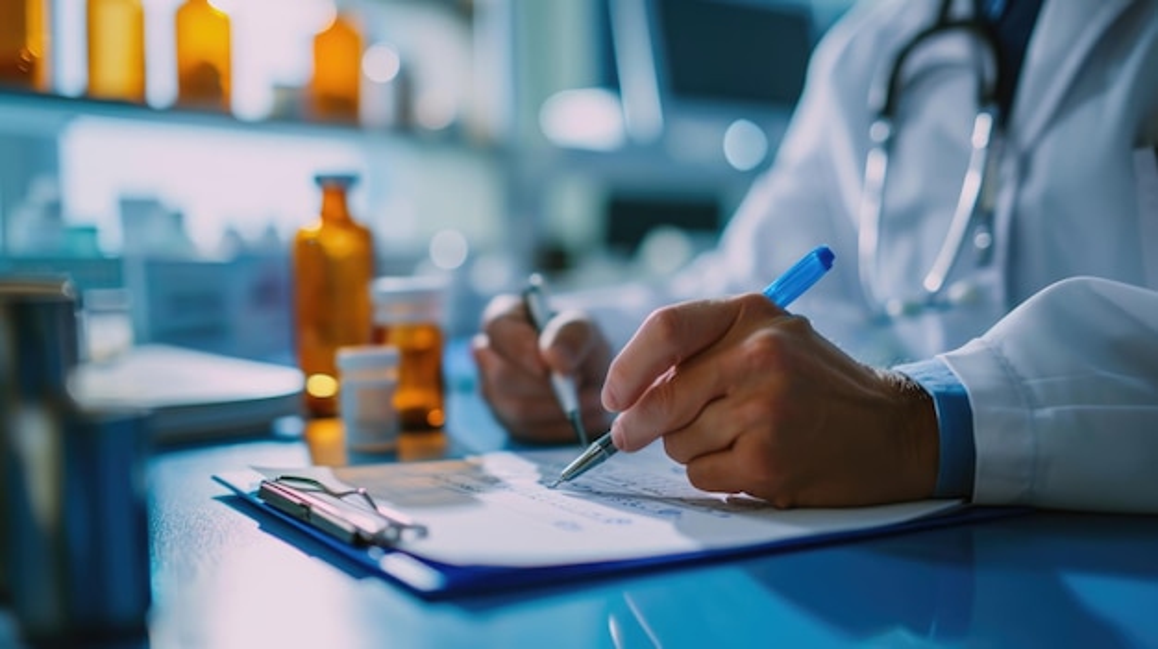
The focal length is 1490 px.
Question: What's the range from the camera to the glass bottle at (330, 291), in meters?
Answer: 0.915m

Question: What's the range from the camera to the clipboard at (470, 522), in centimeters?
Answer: 56.1cm

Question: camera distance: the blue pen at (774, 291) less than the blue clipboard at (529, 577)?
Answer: no

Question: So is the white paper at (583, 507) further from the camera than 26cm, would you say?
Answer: yes

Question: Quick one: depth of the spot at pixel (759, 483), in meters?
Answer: 0.598m

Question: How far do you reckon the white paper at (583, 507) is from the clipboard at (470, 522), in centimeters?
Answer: 5.2cm

